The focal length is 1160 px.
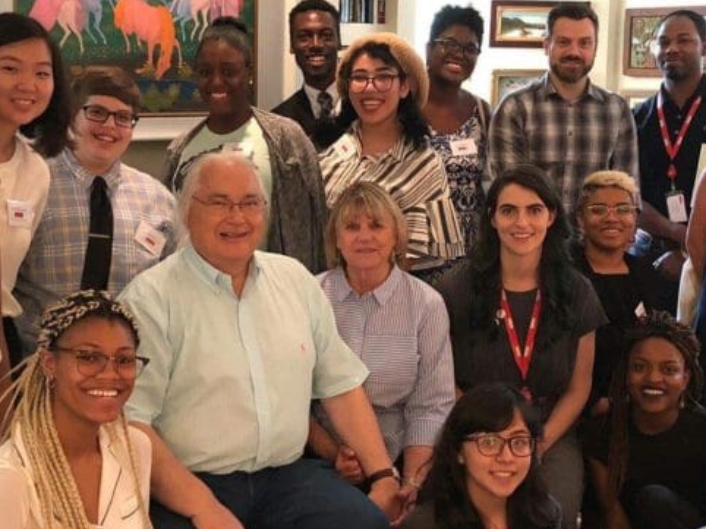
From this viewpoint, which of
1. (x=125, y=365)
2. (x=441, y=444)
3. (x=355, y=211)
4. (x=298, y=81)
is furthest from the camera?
(x=298, y=81)

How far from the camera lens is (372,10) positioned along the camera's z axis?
211 inches

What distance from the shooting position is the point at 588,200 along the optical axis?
3.39 m

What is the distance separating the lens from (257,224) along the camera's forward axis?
2.66 metres

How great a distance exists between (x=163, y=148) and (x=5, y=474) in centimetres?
262

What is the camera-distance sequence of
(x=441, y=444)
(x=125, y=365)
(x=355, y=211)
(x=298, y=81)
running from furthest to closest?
(x=298, y=81) → (x=355, y=211) → (x=441, y=444) → (x=125, y=365)

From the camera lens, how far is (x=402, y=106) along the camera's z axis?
3.45m

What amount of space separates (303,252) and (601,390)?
956mm

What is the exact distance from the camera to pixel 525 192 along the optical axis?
10.1ft

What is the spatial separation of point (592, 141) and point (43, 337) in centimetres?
221

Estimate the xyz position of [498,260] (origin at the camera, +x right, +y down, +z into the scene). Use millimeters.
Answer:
(398, -12, 3168)

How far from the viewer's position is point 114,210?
296 cm

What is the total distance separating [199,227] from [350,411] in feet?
1.98

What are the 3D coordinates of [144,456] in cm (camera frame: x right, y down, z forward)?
(-41, 38, 227)

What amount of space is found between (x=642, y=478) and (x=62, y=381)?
5.55ft

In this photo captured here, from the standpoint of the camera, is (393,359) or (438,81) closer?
(393,359)

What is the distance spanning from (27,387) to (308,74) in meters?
2.17

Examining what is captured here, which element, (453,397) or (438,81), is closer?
(453,397)

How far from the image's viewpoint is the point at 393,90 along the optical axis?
3.39 m

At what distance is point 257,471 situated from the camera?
2.72m

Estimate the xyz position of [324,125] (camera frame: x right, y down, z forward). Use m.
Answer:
(-0.10, -0.46, 3.85)

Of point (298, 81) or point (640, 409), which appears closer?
point (640, 409)

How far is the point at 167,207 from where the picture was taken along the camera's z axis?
3113 mm
